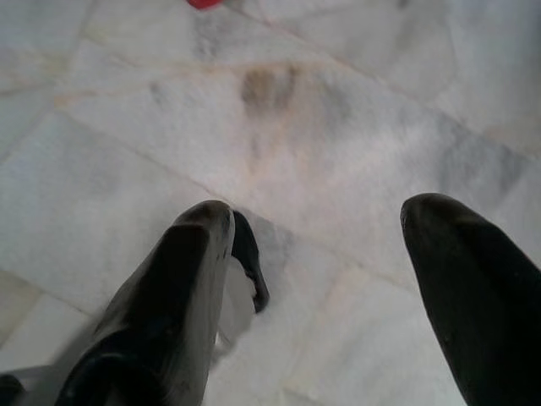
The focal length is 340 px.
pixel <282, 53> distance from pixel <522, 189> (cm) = 50.1
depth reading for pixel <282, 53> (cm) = 59.7
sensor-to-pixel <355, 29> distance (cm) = 59.1
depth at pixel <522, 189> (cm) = 62.0
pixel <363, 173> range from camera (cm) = 61.0
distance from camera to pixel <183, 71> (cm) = 60.1
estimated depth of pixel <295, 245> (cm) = 62.1
